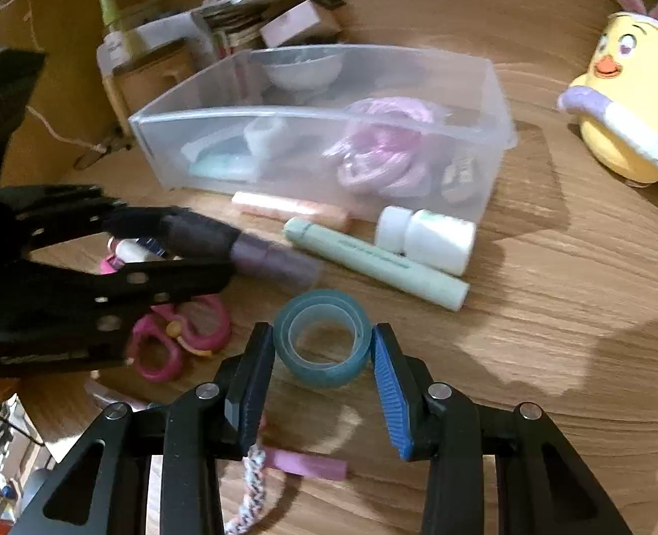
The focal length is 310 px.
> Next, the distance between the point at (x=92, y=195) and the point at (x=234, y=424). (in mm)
162mm
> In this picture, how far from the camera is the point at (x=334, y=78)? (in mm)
262mm
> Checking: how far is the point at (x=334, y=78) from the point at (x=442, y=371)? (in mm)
270mm
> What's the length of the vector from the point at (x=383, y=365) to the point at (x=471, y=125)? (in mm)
248mm
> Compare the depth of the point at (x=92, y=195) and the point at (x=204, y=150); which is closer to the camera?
the point at (x=92, y=195)
